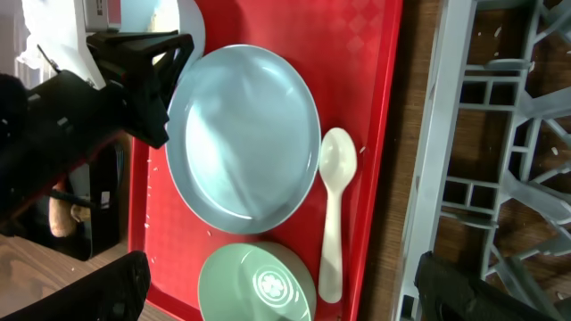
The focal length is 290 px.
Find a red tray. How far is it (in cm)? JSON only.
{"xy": [334, 36], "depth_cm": 25.2}
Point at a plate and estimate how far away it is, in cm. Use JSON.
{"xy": [244, 132], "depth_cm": 29.8}
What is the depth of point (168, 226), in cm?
36.3
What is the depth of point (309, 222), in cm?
27.5
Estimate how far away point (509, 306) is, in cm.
6.0
